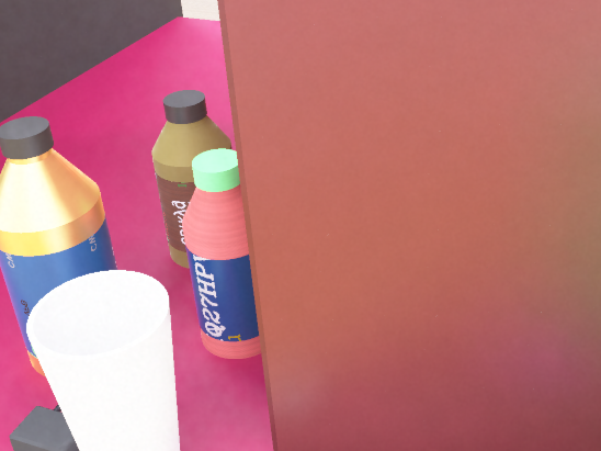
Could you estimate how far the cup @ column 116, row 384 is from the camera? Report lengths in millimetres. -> Judging by eye, the cup @ column 116, row 384 is 405 mm from the camera.
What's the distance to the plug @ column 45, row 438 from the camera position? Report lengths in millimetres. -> From the viewpoint of this photo, the plug @ column 45, row 438 is 484 mm away.
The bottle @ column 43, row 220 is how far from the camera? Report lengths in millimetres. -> The camera sees the bottle @ column 43, row 220 at a depth of 486 mm.
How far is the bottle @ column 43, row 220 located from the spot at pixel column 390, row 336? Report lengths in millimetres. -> The actual distance between the bottle @ column 43, row 220 and the spot at pixel column 390, row 336 is close to 212 mm.
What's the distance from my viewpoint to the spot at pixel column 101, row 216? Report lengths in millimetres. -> From where the picture was taken, the spot at pixel column 101, row 216 is about 517 mm away.
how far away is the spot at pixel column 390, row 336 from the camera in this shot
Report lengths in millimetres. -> Relative to the camera, the spot at pixel column 390, row 336 sits at a depth of 426 mm.
